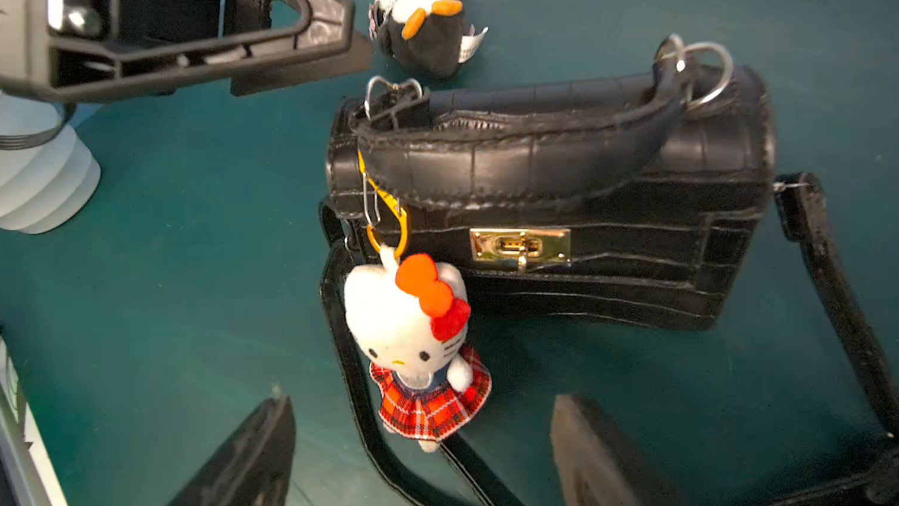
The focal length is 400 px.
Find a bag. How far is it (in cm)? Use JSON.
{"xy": [589, 194], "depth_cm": 11.4}
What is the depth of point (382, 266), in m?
0.195
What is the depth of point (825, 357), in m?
0.208
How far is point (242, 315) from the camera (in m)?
0.305
